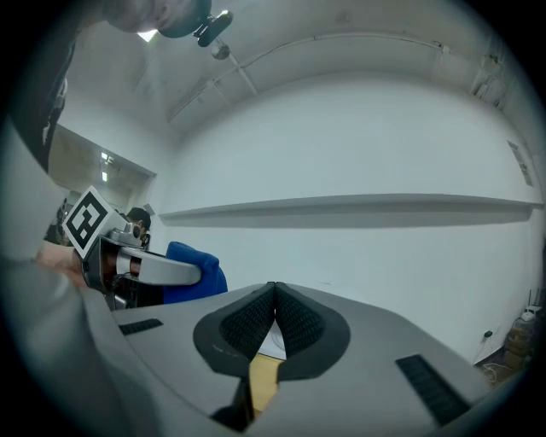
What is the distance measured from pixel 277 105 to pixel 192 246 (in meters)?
1.810

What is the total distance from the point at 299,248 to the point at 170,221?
1.933 metres

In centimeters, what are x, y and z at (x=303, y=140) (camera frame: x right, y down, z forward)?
(22.1, -58.2, 86.9)

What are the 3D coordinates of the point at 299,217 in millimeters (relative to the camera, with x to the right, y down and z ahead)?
(179, -5, 901)

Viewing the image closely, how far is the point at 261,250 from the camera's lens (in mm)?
947

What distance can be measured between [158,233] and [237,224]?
5.149ft

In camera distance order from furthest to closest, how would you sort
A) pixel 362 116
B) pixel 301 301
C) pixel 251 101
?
pixel 251 101
pixel 362 116
pixel 301 301

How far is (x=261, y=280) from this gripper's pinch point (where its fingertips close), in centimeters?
87.8

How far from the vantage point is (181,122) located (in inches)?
69.29

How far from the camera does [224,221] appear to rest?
3.846 feet

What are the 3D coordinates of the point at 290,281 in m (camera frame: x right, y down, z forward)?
(0.111, 0.421, 0.804)

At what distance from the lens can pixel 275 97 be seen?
1.199 meters

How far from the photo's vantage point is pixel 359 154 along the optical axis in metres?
0.678

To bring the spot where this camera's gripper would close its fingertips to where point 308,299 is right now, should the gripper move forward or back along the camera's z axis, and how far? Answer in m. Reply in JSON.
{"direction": "back", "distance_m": 0.029}

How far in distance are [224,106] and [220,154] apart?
3.822 feet

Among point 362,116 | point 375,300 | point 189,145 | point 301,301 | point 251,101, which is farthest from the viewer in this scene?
point 189,145

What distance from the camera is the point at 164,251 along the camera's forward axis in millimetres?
1549

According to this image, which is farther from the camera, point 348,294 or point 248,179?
point 248,179

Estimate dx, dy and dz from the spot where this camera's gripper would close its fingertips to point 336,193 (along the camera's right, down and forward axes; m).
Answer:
(0.362, -0.192, 0.573)

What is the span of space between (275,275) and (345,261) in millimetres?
469

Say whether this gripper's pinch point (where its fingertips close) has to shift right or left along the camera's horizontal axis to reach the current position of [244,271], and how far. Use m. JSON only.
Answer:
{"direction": "left", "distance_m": 0.223}

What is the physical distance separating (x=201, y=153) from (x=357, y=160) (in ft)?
5.623

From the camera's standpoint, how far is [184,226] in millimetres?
1444

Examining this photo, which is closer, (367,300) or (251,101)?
(367,300)

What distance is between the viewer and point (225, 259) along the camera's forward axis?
1056 mm

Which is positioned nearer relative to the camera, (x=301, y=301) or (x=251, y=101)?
(x=301, y=301)

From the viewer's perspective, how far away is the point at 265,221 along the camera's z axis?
997 mm
